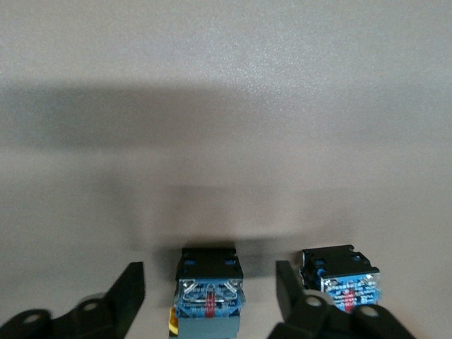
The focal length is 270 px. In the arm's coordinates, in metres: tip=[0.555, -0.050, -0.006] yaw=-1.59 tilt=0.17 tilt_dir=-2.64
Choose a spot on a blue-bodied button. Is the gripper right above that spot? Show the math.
Blue-bodied button: pixel (209, 294)
Spot straight below the gripper: (209, 270)
Error right in the picture ≈ -0.001 m
Error up in the picture ≈ 0.004 m
Picture right, in the arm's axes = (cos(yaw), sin(yaw)) = (cos(-1.59), sin(-1.59)) = (-0.019, -1.000)
Picture up, in the arm's axes = (-sin(yaw), cos(yaw)) = (1.000, -0.019)
Move = error right × picture right + error up × picture up = -0.001 × (-0.019, -1.000) + 0.004 × (1.000, -0.019) = (0.004, 0.001) m
Goal = tip + move = (0.555, -0.050) + (0.004, 0.001) = (0.559, -0.049) m
Length of the move = √(0.004² + 0.001²) = 0.004 m
Lined up (within 0.02 m)? 0.004 < 0.02, so yes
